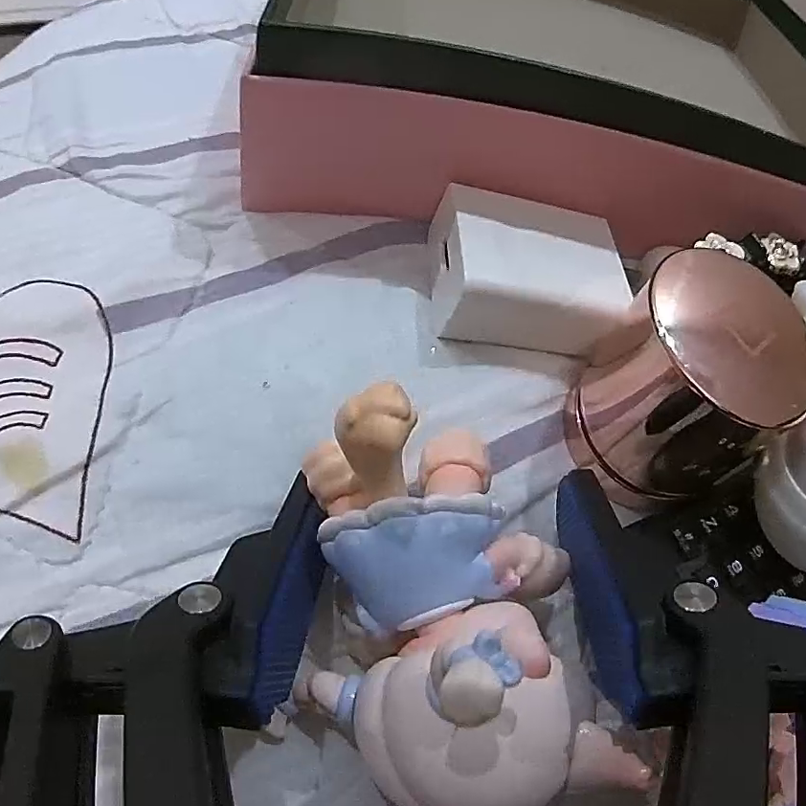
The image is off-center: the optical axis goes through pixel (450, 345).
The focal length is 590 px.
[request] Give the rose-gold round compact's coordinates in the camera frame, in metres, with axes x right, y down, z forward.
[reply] (0.053, 0.006, 0.106)
